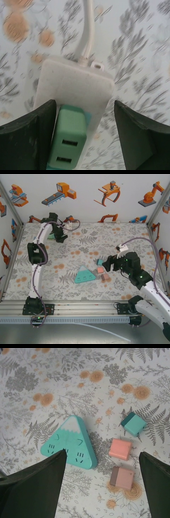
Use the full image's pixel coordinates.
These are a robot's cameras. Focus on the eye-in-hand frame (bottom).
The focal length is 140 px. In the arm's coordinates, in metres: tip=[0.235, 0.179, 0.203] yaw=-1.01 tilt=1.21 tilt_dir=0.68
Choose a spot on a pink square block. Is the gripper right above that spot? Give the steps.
Pink square block: pixel (120, 448)
Where the gripper would land: (127, 469)
Gap right in the image ~ -0.012 m
Gap up in the image ~ 0.044 m
Image right, in the arm's axes = (cos(yaw), sin(yaw)) = (cos(-1.01), sin(-1.01)) = (0.532, -0.847)
Image up, in the arm's axes = (-sin(yaw), cos(yaw)) = (0.847, 0.532)
Move = gap right * image right + gap up * image up = -0.012 * (0.532, -0.847) + 0.044 * (0.847, 0.532) = (0.031, 0.034) m
New position = tip + move = (0.235, 0.179) + (0.031, 0.034) = (0.266, 0.213) m
Length of the move = sqrt(0.031**2 + 0.034**2) = 0.046 m
Lined up (within 0.02 m)? 0.046 >= 0.02, so no
